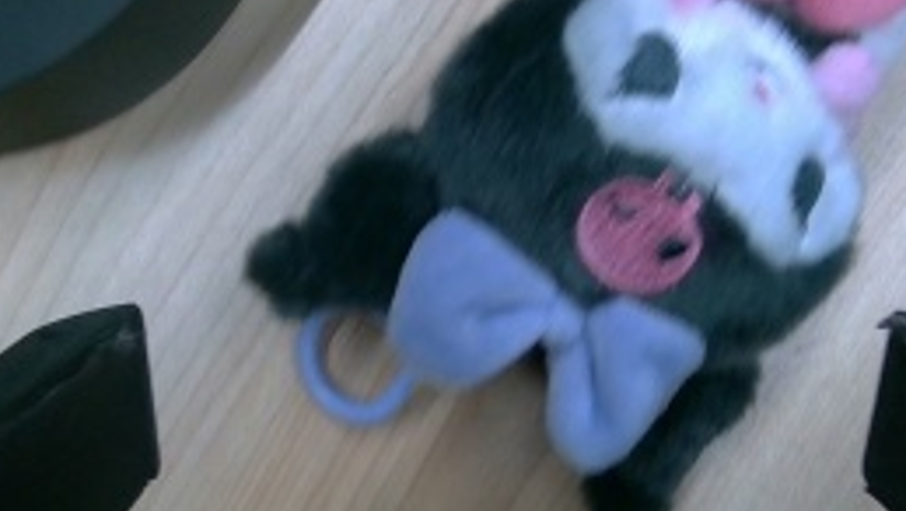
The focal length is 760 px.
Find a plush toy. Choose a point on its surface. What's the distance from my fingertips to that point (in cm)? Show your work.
Where the fingertips would meet: pixel (502, 341), depth ~ 11.4 cm
Plush toy: pixel (603, 218), depth ~ 11.1 cm
Ahead = object depth - fingertip depth = 11.1 - 11.4 = -0.3 cm
Right of the fingertips ~ 1.5 cm
Down from the fingertips ~ -1.8 cm
Total distance = sqrt(ahead**2 + right**2 + down**2) = sqrt((-0.3)**2 + 1.5**2 + (-1.8)**2) = 2.4 cm
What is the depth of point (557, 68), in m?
0.107
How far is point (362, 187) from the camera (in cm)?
12.6
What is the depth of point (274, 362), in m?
0.162
